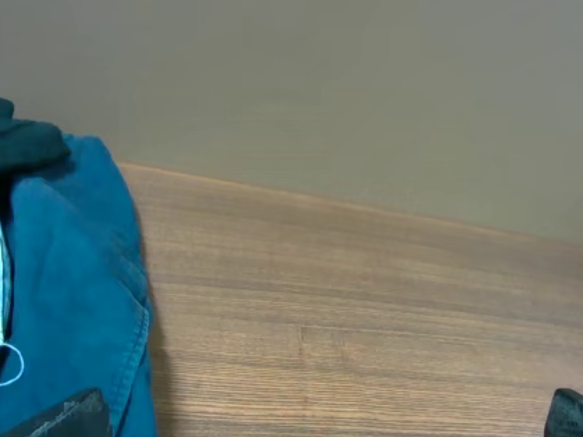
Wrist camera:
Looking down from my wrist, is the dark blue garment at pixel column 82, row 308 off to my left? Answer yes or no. Yes
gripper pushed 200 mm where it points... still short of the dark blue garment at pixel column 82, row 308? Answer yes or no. No
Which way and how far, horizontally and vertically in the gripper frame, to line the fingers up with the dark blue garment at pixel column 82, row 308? Left by 147 mm / down by 75 mm
